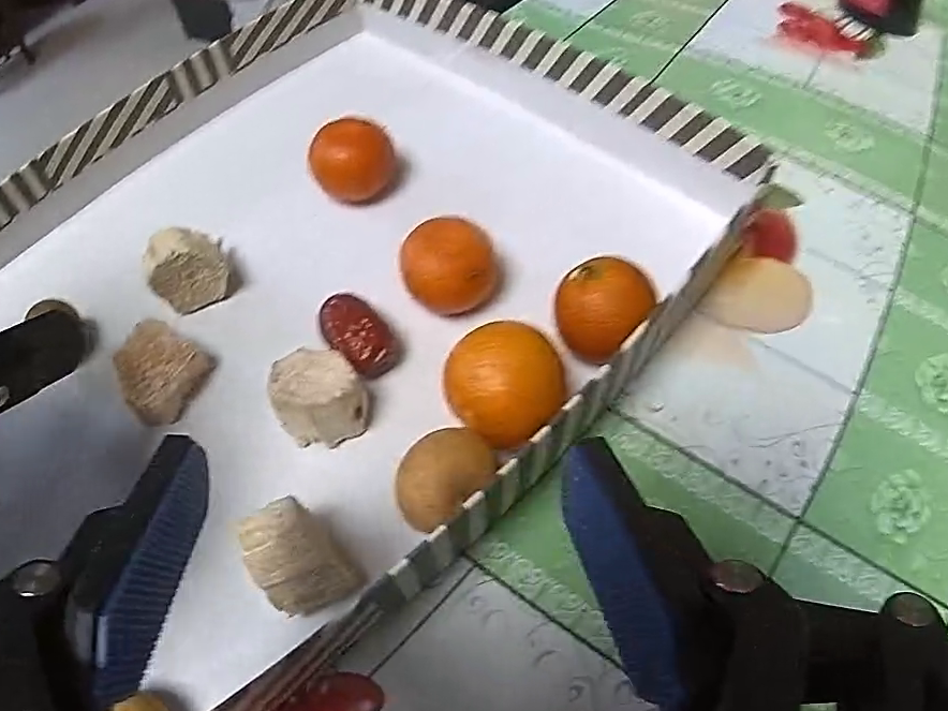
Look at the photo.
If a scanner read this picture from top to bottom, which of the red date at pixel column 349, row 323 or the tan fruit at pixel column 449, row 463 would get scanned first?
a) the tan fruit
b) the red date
b) the red date
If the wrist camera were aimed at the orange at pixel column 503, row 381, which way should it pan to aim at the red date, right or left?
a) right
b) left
b) left
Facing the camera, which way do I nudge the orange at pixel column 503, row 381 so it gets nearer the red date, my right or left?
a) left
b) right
b) right
